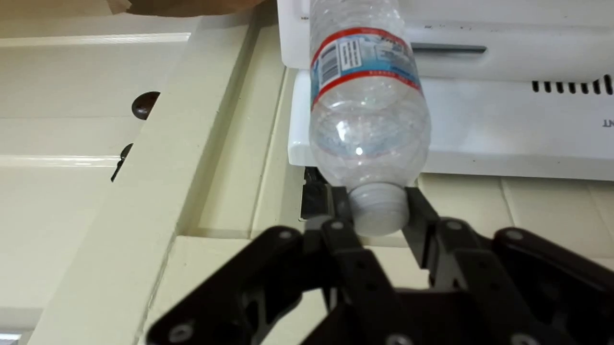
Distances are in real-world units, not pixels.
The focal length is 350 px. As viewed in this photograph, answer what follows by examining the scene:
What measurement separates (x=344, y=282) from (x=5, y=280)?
0.55m

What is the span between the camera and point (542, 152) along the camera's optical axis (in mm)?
315

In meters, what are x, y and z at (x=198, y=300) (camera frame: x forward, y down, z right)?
(0.089, 0.032, -0.028)

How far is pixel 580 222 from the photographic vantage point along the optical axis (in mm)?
328

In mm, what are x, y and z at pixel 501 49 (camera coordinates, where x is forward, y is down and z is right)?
(304, -108, 165)

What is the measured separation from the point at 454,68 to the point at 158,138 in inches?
12.86

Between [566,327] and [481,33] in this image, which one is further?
[481,33]

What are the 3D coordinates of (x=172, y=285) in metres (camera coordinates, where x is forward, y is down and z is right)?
(0.296, 0.095, -0.115)

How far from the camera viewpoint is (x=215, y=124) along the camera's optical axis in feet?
1.38

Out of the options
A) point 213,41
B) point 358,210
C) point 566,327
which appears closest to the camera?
point 566,327

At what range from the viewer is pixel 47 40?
829 mm

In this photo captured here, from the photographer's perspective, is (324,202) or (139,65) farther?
(139,65)

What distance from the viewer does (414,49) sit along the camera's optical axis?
1.025 ft

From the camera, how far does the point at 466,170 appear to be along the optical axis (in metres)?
0.34

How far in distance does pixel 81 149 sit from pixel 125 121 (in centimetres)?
8.3

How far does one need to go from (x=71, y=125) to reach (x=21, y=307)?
331mm

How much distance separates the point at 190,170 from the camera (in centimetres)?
37.3

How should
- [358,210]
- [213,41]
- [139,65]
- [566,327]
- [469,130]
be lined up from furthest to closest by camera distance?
[139,65] > [213,41] > [469,130] > [358,210] > [566,327]

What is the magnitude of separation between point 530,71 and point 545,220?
14.0cm

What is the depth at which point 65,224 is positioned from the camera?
0.50 meters

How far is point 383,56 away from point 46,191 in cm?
57.9

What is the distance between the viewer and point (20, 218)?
1.689 ft

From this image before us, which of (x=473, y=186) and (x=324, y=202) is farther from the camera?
(x=473, y=186)
